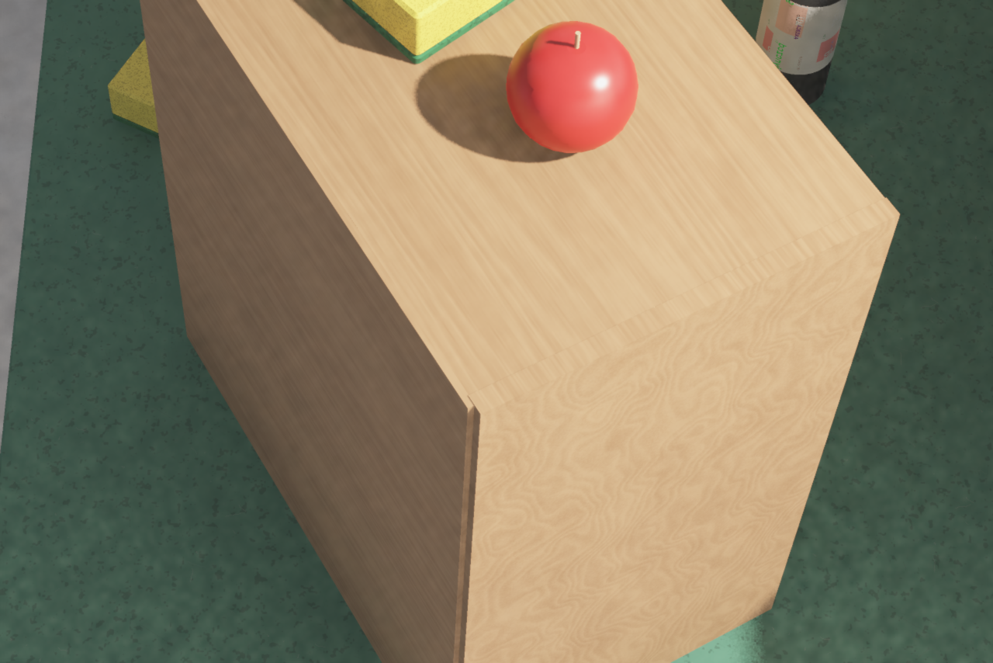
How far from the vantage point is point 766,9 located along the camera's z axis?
1.62 meters

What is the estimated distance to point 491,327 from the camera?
103.5 centimetres

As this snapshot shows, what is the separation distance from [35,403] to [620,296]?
1.967 feet

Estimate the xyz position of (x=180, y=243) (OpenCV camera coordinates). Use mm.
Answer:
(-207, -58, 1433)

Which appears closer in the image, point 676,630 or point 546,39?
point 546,39

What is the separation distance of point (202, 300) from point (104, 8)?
36.8 cm

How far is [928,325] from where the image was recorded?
1.57m

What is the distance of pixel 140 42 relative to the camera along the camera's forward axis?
169.1 centimetres

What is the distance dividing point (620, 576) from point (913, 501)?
0.32 metres

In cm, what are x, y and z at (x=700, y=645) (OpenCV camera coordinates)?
(13.3, 20.4, 142.6)

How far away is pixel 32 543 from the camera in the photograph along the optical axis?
1.45m

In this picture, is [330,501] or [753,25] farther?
[753,25]

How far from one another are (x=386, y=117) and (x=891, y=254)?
24.24 inches

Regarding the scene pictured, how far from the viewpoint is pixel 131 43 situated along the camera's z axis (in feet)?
5.54

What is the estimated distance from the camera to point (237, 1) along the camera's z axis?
114.1cm

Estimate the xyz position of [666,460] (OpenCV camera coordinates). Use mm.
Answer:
(90, 69, 1163)

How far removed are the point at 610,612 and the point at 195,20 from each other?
0.42 metres

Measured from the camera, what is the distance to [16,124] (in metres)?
2.74

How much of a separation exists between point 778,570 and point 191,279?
0.43 metres

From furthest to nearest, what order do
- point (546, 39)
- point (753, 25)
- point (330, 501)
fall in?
point (753, 25), point (330, 501), point (546, 39)

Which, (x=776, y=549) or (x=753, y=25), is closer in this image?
(x=776, y=549)

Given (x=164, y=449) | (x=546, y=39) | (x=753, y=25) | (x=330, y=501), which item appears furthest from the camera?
(x=753, y=25)

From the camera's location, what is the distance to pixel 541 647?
4.188ft
